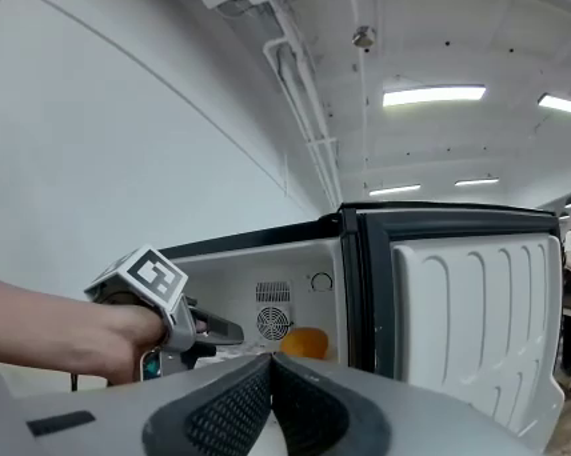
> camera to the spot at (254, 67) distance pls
About 182 centimetres from the camera.
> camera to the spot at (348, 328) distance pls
About 17 centimetres from the camera.
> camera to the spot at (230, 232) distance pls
About 118 centimetres from the camera.
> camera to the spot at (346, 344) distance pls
About 18 centimetres from the camera.
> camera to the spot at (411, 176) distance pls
About 417 centimetres from the camera.
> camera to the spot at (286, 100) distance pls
About 236 centimetres from the camera.
